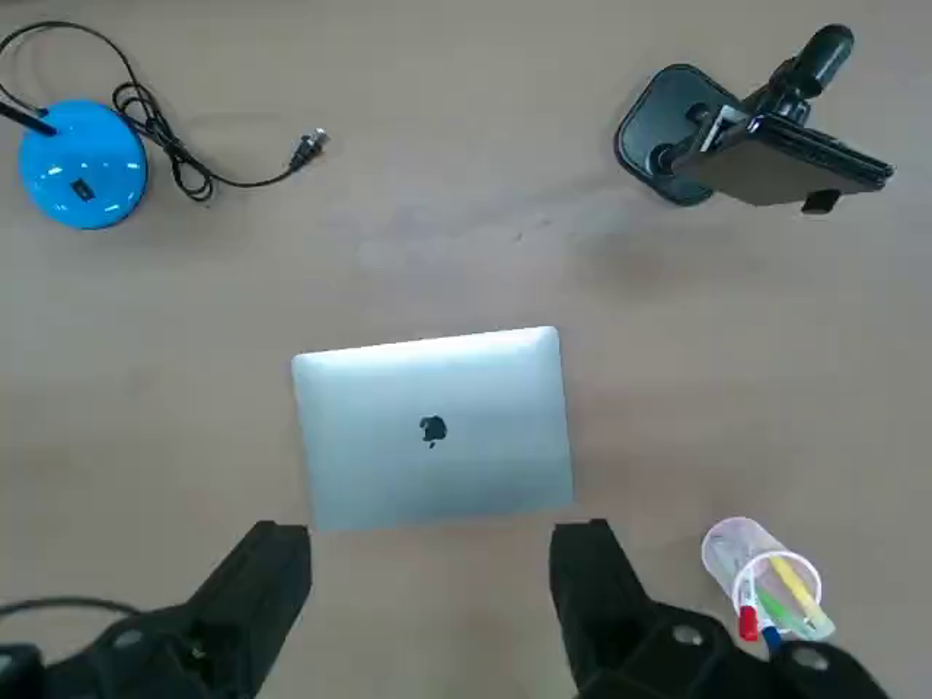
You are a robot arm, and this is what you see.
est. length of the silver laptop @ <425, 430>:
30.3 cm
